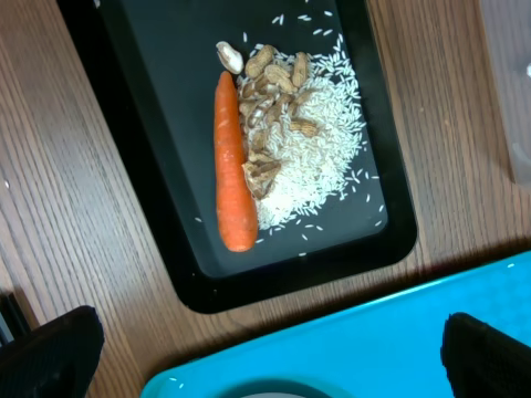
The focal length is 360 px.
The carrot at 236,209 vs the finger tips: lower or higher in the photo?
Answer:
higher
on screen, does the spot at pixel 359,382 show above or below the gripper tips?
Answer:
below
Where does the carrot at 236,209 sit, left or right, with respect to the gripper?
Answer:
left
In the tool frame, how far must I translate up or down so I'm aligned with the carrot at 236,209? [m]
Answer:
down: 0.052 meters
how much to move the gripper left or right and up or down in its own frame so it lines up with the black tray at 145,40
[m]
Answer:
left: 0.096 meters; up: 0.062 meters
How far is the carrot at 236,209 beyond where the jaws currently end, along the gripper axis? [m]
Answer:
roughly 0.167 meters
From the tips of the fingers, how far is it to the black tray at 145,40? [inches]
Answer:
roughly 9.8 inches
